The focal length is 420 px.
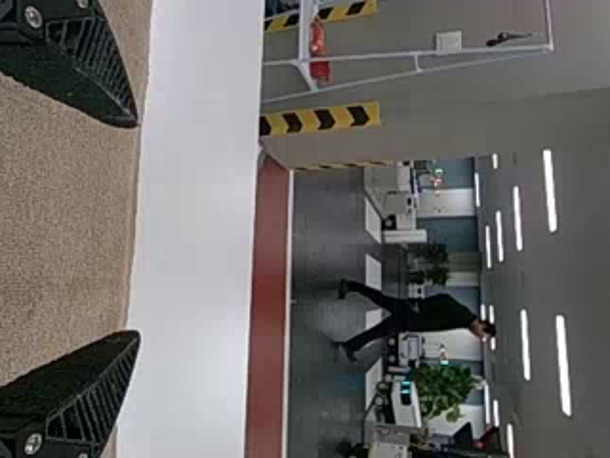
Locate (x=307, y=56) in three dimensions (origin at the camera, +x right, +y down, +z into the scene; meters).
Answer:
(0.013, -0.850, 2.030)

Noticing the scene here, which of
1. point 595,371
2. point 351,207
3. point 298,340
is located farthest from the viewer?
point 351,207

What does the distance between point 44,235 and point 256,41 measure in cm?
47.0

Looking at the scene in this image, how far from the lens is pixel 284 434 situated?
311.0cm

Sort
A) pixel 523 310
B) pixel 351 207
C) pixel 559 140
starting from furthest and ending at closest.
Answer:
pixel 523 310, pixel 351 207, pixel 559 140

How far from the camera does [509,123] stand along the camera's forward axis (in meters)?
2.246

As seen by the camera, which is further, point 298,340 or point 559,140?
point 298,340

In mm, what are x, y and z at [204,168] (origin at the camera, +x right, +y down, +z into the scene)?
(-117, -70, 482)

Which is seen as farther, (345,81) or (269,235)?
(269,235)

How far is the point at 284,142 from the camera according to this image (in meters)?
2.587

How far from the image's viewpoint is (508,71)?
2032mm

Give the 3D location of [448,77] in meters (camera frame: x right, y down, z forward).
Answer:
(0.738, -0.779, 2.119)

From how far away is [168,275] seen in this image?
1.355 ft

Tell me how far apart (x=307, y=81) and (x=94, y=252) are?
6.531 ft

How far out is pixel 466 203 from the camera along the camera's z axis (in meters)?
11.517

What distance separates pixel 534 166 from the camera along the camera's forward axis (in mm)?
6827

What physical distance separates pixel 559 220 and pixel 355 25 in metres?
4.746

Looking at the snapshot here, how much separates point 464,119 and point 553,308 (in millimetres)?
5058

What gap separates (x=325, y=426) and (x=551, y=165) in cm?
468.9

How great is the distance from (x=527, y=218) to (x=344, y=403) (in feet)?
15.836

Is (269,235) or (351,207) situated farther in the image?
(351,207)

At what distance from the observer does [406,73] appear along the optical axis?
6.739 ft

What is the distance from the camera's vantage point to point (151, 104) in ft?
1.301
